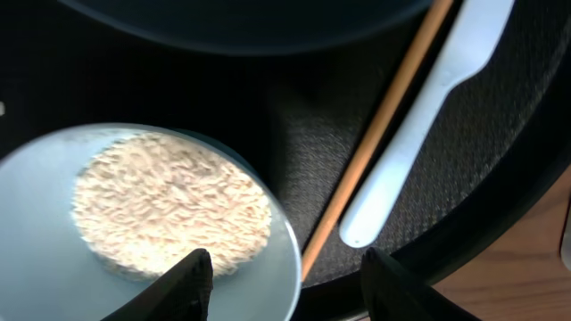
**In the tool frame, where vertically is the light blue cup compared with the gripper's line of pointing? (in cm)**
3.5 centimeters down

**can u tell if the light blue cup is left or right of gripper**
left

